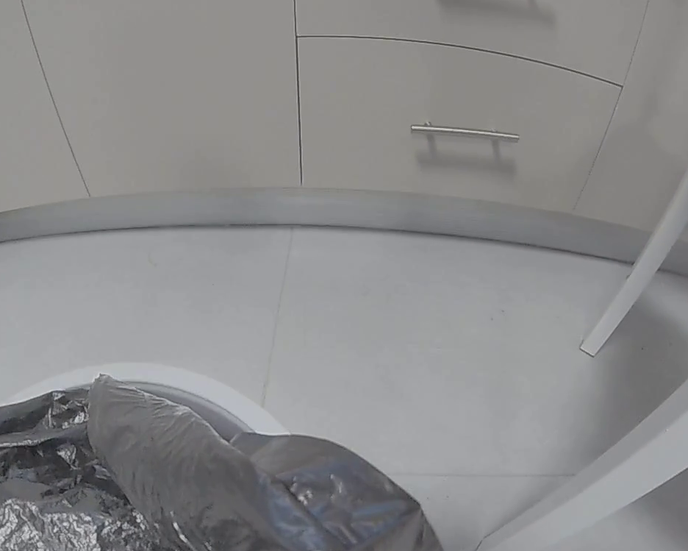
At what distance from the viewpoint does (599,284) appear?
2.185ft

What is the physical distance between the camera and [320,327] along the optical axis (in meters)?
0.531

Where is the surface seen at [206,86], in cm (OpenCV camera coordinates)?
(-18.2, -27.1, 50.3)

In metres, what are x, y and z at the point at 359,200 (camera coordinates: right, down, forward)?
(0.027, -0.129, 0.671)

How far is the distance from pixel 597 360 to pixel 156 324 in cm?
67.1

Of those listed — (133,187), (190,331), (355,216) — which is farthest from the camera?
(355,216)

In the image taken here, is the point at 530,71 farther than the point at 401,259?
No

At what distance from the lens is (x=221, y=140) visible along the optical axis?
557mm

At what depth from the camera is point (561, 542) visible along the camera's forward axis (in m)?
0.317

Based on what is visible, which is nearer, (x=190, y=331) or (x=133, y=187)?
(x=190, y=331)

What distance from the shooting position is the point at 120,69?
1.553 ft

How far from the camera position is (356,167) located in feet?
1.930

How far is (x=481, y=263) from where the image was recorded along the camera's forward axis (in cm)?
67.1

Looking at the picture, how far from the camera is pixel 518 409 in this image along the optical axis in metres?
0.448

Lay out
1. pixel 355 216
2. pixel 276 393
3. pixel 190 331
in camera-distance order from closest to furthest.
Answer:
pixel 276 393, pixel 190 331, pixel 355 216

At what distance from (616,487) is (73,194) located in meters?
0.806

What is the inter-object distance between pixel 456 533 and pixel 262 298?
16.29 inches

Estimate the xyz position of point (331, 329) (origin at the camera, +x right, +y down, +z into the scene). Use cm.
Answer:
(-1.7, 7.5, 53.0)

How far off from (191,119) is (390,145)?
0.948ft

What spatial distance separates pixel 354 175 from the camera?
1.957ft

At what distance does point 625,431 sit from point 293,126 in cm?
62.3

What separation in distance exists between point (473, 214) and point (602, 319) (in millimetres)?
283
